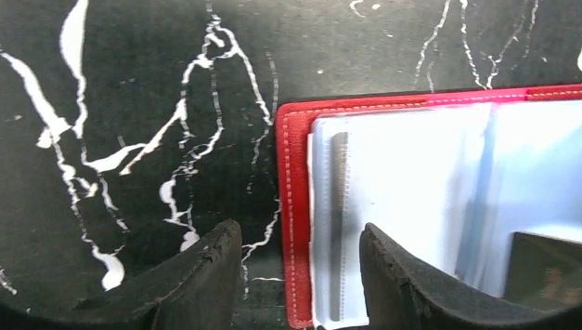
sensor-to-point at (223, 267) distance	115 millimeters.
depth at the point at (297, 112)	150 millimeters.
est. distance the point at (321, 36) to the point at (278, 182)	57 millimeters.
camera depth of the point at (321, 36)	144 millimeters.
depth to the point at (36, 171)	147 millimeters.
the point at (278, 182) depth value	161 millimeters.
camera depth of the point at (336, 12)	142 millimeters.
